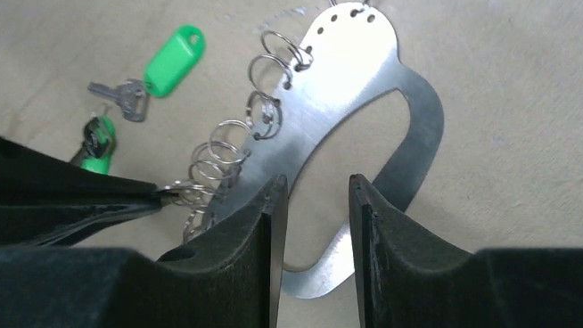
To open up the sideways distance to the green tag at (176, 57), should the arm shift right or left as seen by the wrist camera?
Right.
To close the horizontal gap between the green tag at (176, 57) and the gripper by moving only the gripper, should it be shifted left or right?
Left.
